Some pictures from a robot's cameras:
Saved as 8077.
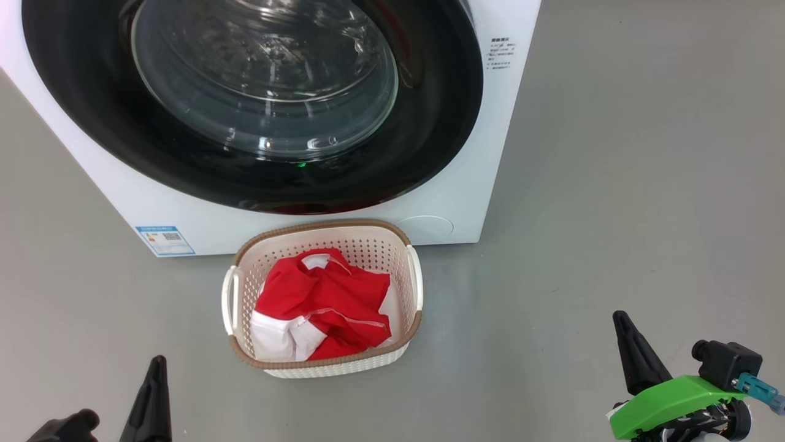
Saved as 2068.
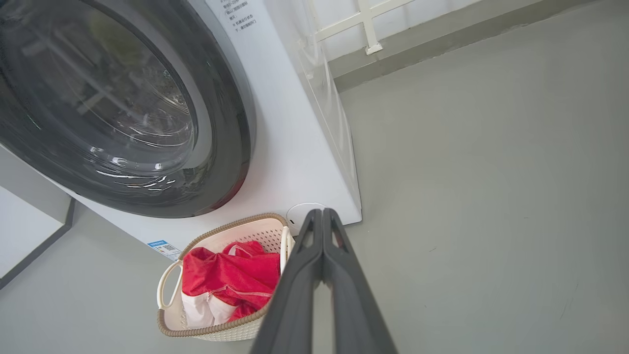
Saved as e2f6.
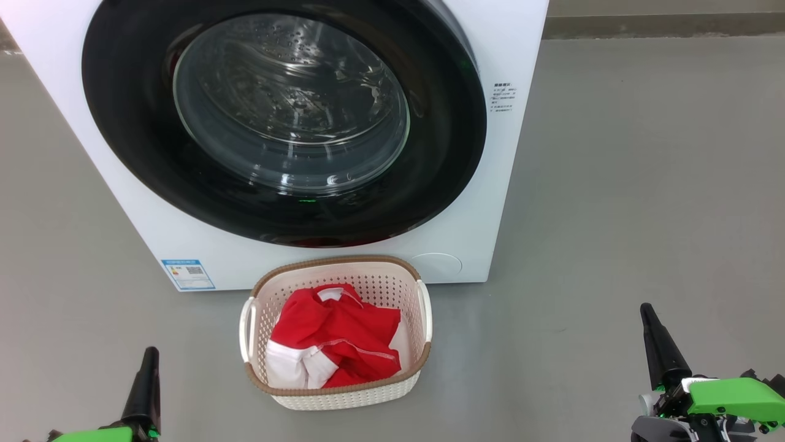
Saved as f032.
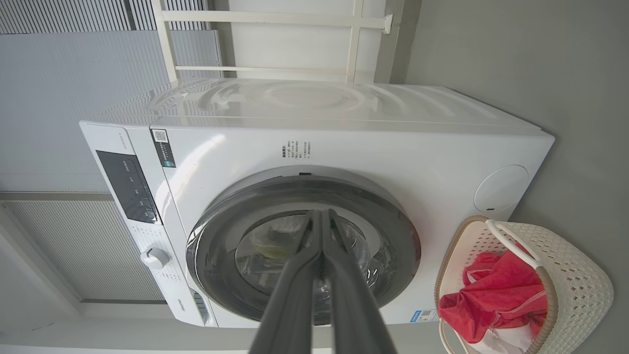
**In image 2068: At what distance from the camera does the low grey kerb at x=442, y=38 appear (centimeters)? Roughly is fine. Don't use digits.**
Eighty-six centimetres.

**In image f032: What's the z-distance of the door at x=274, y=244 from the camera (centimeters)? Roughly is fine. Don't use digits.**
Fifty centimetres.

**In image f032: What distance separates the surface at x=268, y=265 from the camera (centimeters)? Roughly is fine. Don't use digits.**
Fifty-four centimetres.

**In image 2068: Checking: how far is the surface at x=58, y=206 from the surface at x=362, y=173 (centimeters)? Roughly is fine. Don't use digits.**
One hundred fifty-four centimetres.

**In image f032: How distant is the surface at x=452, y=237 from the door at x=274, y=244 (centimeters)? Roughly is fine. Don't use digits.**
Thirty-seven centimetres.

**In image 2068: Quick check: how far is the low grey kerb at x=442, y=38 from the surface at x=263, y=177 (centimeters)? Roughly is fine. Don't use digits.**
Eighty-six centimetres.

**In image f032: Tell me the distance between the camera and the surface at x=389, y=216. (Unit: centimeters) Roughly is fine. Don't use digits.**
Forty centimetres.

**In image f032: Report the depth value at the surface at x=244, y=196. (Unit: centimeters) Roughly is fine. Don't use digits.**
Thirty-seven centimetres.

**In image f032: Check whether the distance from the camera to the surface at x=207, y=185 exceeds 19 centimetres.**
Yes.

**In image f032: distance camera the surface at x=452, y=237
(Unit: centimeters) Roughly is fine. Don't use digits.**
Forty-nine centimetres.

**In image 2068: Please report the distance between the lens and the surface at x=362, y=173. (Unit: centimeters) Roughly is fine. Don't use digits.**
Sixty-three centimetres.

